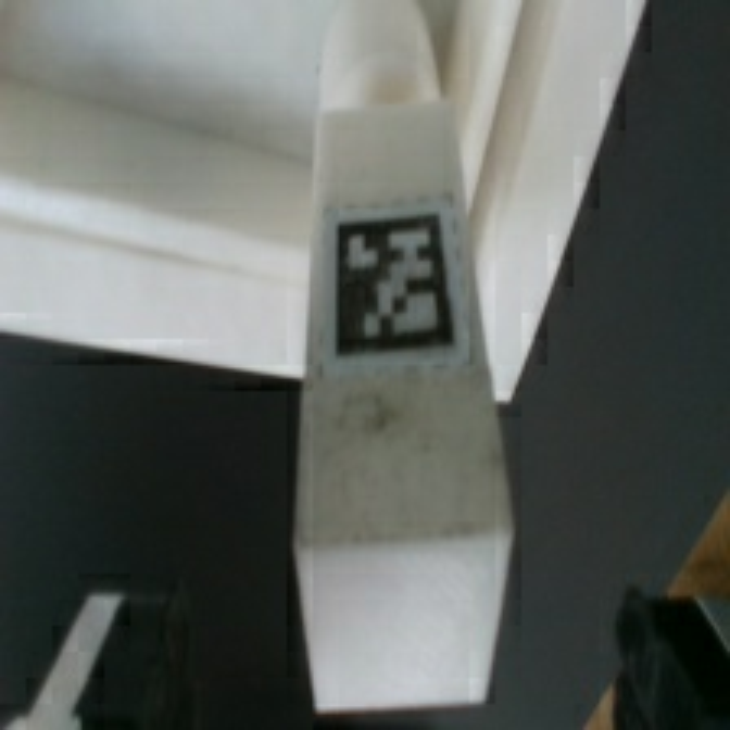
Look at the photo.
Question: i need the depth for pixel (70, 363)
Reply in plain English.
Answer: Pixel (70, 363) appears at a camera distance of 7.3 inches.

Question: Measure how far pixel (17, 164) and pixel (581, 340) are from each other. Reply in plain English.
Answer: The Euclidean distance from pixel (17, 164) to pixel (581, 340) measures 7.4 inches.

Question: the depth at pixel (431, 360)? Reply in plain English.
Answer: Along the camera's viewing axis, pixel (431, 360) is 3.3 inches out.

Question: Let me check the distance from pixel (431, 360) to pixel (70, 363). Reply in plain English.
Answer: The actual distance between pixel (431, 360) and pixel (70, 363) is close to 6.1 inches.

